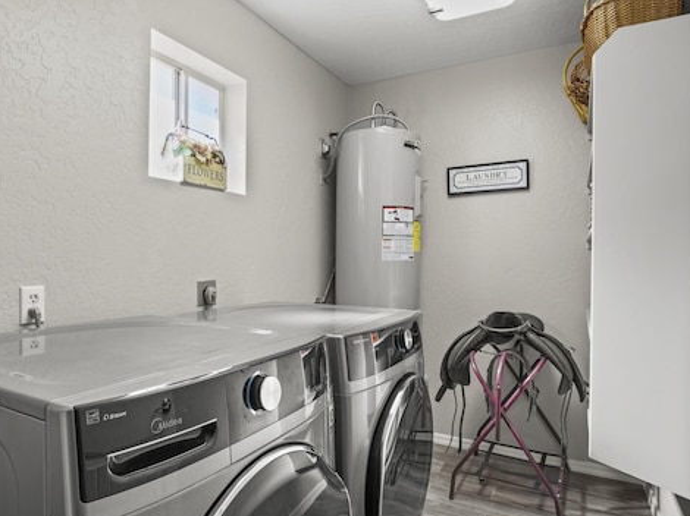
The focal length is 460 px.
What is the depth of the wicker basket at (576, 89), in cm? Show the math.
Edges: (582, 46), (582, 123)
True span ≈ 36.7 cm
Apparent span = 123 − 46 = 77 px
Distance from the camera = focal length × true span ÷ apparent span = 460 × 36.7 ÷ 77 = 219.2 cm
